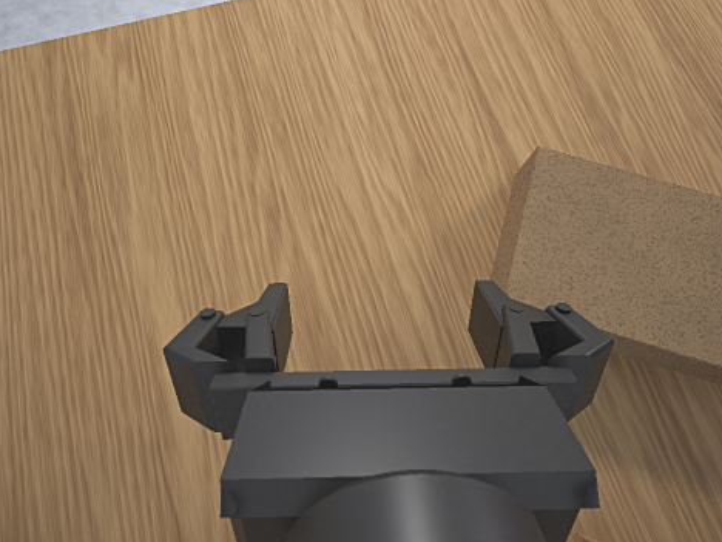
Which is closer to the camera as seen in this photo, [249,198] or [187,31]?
[249,198]

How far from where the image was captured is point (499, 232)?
19.7 centimetres

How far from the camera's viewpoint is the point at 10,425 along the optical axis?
0.172 meters

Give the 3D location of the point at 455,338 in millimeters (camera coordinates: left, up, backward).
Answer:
(-45, -32, -183)

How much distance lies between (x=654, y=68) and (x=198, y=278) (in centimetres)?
27.7

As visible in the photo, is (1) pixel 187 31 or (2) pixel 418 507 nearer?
(2) pixel 418 507

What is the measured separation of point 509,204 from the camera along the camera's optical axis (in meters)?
0.196

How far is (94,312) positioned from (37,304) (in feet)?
0.091

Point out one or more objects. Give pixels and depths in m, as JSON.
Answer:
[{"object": "box", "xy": [637, 263], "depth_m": 0.163}]

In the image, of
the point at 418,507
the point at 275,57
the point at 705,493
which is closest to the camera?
the point at 418,507

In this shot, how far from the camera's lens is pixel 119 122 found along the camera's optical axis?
210mm

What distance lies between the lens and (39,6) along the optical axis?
1280 mm

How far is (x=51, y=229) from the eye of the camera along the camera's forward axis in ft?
0.638

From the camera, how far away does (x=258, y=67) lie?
220 millimetres

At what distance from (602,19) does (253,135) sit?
0.216 m

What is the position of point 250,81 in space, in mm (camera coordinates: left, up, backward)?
(61, 106, -218)

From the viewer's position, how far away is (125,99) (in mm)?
214

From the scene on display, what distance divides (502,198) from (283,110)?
0.415 feet
